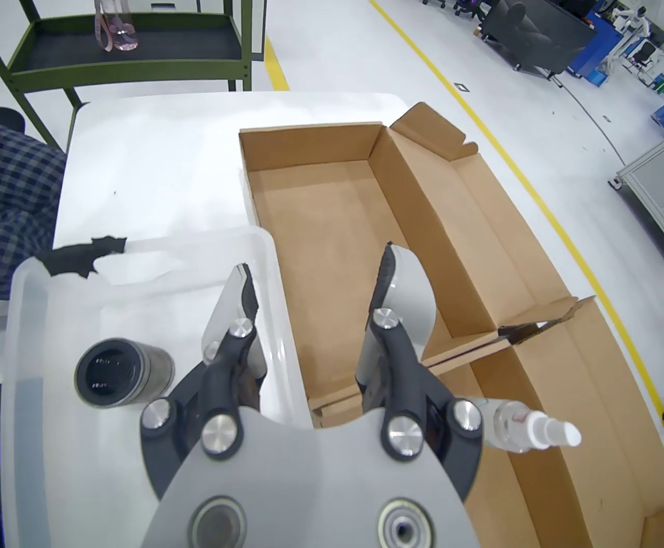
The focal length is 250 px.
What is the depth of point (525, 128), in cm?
193.3
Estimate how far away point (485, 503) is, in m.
0.238
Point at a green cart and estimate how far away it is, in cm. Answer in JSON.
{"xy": [138, 72], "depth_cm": 65.2}
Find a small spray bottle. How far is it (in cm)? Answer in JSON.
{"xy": [524, 420], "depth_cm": 17.2}
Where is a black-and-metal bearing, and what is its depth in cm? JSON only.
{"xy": [122, 372], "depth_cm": 18.9}
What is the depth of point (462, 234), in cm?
31.3
